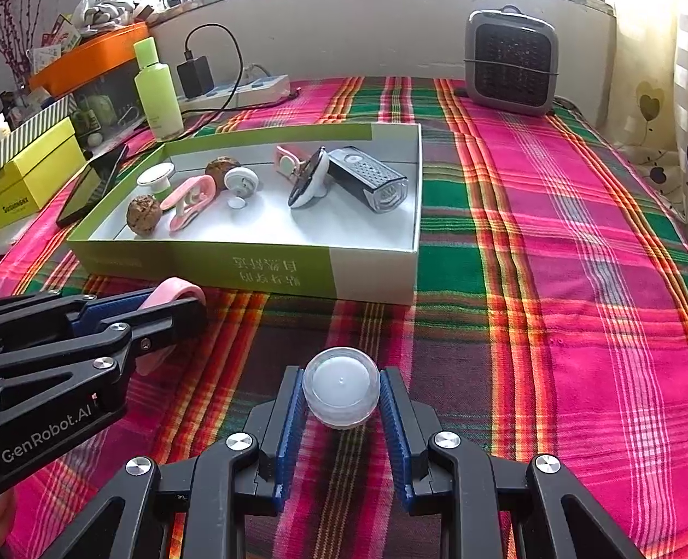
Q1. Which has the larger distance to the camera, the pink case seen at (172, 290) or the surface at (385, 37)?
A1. The surface at (385, 37).

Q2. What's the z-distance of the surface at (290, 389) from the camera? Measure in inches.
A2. 4.0 in.

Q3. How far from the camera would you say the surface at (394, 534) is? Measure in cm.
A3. 9.4 cm.

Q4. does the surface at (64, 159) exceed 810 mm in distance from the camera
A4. Nope.

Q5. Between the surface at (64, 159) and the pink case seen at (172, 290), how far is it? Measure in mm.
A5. 489 mm.

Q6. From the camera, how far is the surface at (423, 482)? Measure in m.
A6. 0.068 m.

